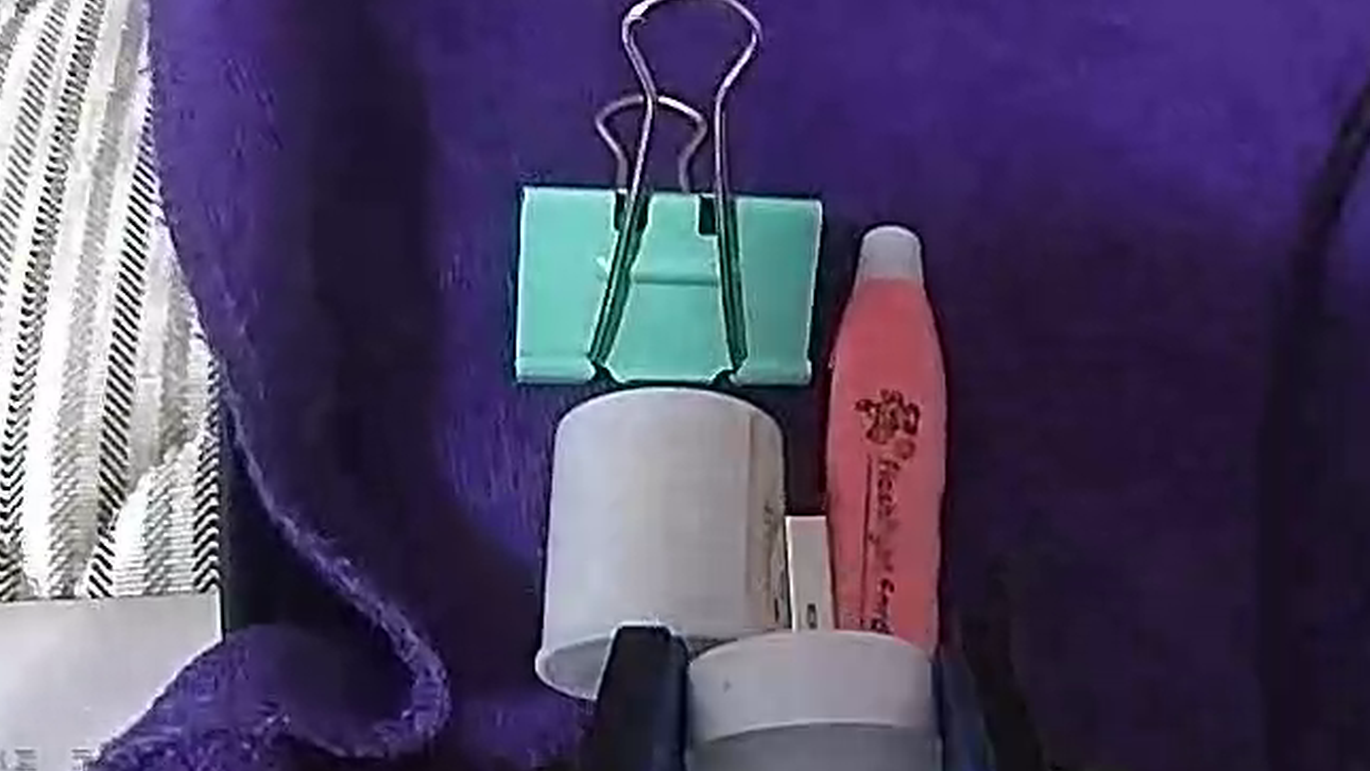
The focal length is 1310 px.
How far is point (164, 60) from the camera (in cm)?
16.3
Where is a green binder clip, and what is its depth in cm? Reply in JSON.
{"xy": [668, 277], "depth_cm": 17.6}
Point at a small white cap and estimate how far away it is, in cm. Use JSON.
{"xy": [816, 769], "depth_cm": 10.8}
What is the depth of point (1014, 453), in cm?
18.9
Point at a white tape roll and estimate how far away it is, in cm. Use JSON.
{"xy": [661, 536], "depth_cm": 14.3}
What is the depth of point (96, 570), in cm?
15.7
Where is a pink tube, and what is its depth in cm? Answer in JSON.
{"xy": [888, 430], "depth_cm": 17.3}
